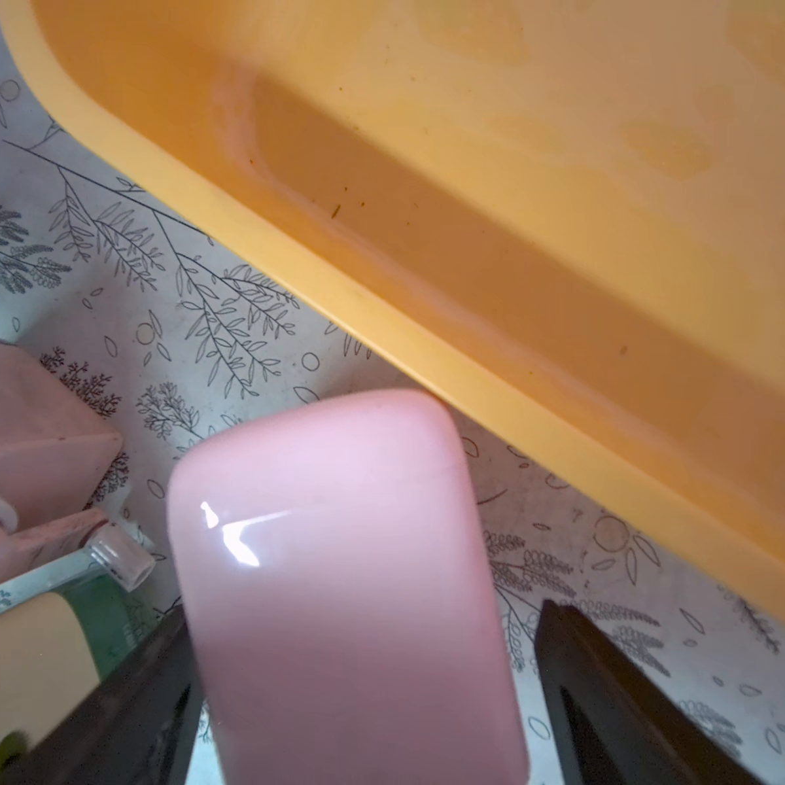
the pale pink pencil sharpener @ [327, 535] in-plane end effector correction: Left 0.7 centimeters and up 3.5 centimeters
move to the yellow tray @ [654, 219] in tool frame: Right 8.9 centimeters, up 6.9 centimeters and forward 8.5 centimeters
estimated depth of the pale pink pencil sharpener: 7.2 centimeters
